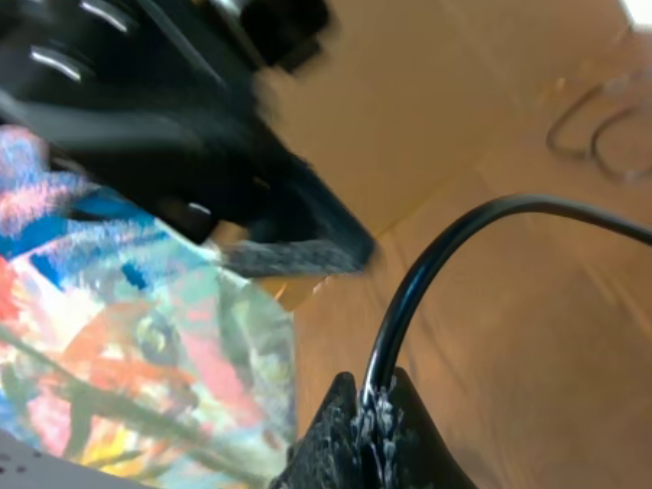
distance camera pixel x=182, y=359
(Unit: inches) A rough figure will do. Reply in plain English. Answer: Looking through the camera, pixel x=182, y=359 is about 41 in away.
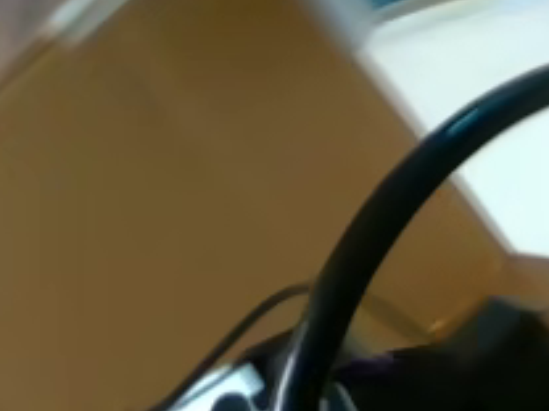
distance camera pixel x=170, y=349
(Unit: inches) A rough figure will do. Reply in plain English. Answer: Looking through the camera, pixel x=170, y=349 is about 40 in away.
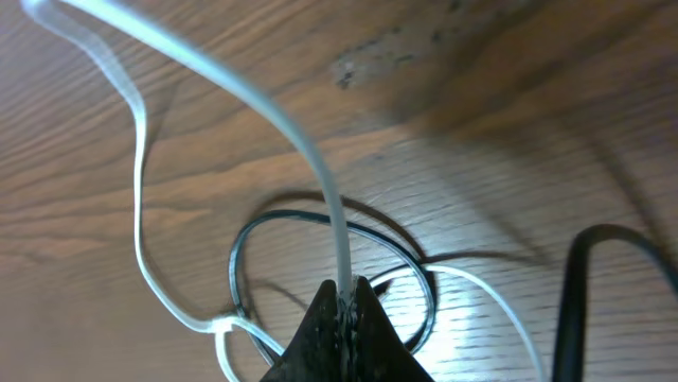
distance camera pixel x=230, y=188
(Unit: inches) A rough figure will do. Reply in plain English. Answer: Looking through the camera, pixel x=230, y=188 is about 8 in away.
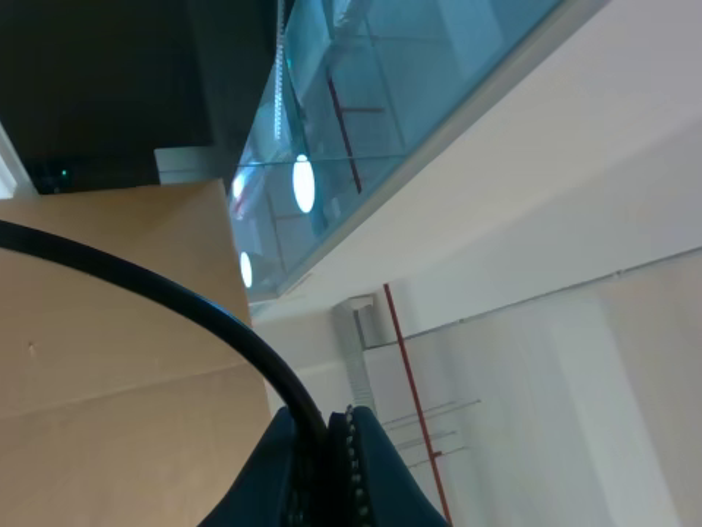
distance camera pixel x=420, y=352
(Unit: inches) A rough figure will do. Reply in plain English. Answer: Looking through the camera, pixel x=420, y=352 is about 149 in away.
